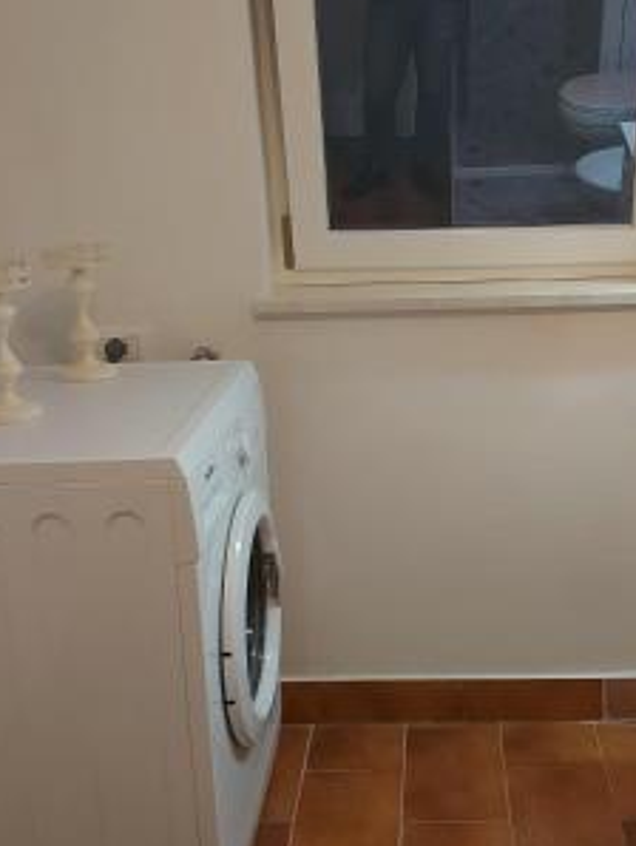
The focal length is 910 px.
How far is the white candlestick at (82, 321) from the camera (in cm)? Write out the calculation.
Endpoints: (73, 243), (83, 380)
Physical span ~ 25.2 cm
Apparent span = sqrt((83 - 73)**2 + (380 - 243)**2) = 137 px
Depth = focal length * physical span / apparent span = 910 * 25.2 / 137 = 167.4 cm
